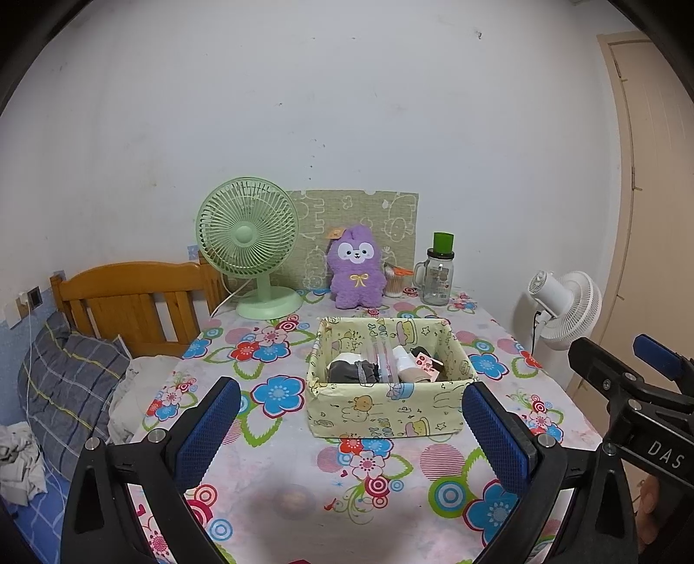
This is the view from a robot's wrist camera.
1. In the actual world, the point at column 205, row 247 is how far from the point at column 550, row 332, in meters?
I get 1.003 m.
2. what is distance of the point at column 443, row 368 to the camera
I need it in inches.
Estimated at 14.3 in.
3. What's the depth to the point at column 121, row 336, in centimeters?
Looks like 73.2 cm.
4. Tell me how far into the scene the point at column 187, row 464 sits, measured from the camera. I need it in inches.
About 2.4 in from the camera.
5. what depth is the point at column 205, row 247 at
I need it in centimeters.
Maybe 48.7 cm.
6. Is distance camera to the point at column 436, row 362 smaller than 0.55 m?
yes
